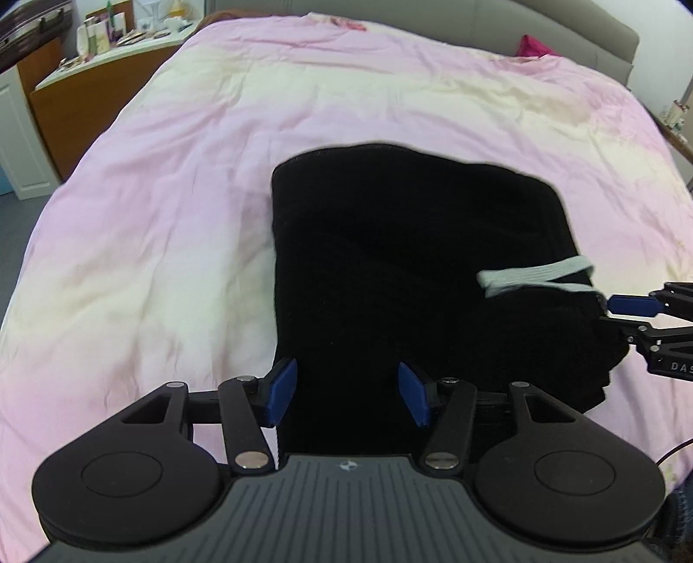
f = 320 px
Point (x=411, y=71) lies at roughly 55cm from the camera.
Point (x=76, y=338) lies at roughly 17cm from the camera.
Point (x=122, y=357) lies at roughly 18cm from the camera.
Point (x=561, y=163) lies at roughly 46cm from the camera.
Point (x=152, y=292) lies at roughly 21cm from the camera.
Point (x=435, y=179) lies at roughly 25cm from the camera.
